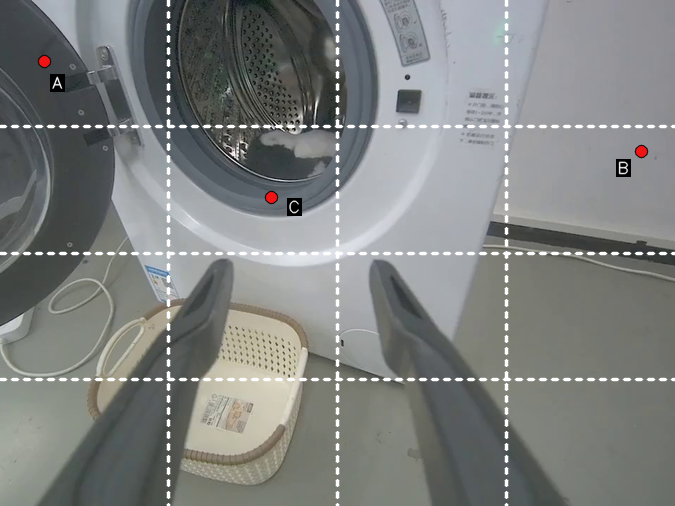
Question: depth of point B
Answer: 76.2 cm.

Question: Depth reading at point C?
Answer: 48.4 cm.

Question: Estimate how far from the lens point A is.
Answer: 35.8 cm.

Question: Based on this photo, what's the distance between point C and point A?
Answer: 32.4 cm.

